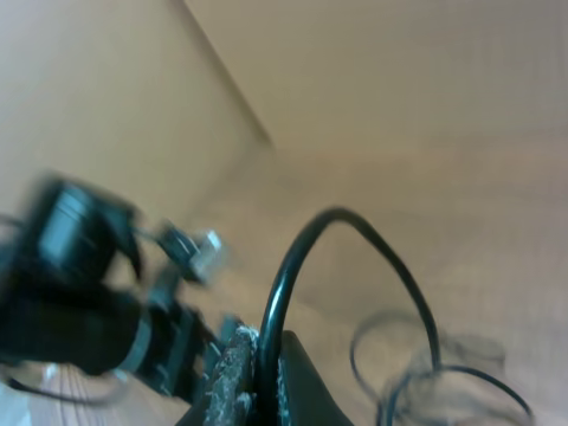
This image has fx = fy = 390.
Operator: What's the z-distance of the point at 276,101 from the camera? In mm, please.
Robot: 881 mm
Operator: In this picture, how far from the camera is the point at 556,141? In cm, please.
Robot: 52.2 cm
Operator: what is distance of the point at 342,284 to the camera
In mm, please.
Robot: 546 mm
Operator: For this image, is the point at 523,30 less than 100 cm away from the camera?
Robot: yes
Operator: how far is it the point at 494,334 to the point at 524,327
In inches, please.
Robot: 1.1 in
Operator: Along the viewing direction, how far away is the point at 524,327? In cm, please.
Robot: 38.0 cm
